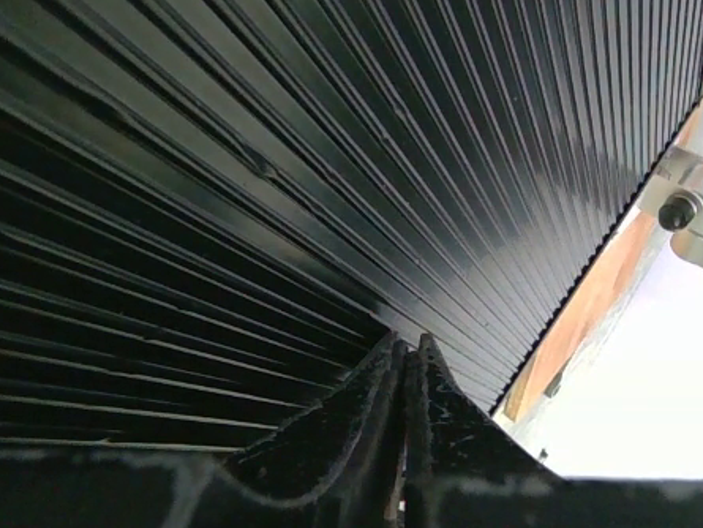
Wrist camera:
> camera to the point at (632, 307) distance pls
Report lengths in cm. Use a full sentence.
The point at (632, 307) appears at a camera distance of 93.7 cm.
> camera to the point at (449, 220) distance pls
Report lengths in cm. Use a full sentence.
The point at (449, 220) appears at a camera distance of 14.5 cm.
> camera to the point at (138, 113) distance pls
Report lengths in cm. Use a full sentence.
The point at (138, 113) appears at a camera distance of 7.4 cm.
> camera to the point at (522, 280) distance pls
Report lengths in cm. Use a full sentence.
The point at (522, 280) appears at a camera distance of 20.8 cm.
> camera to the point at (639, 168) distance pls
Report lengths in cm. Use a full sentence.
The point at (639, 168) appears at a camera distance of 25.2 cm.
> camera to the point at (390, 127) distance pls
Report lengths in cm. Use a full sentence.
The point at (390, 127) appears at a camera distance of 11.1 cm.
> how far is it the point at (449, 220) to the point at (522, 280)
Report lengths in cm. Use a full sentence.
A string stretched from the point at (449, 220) to the point at (522, 280) would measure 7.2 cm.
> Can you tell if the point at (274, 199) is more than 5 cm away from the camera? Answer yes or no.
yes
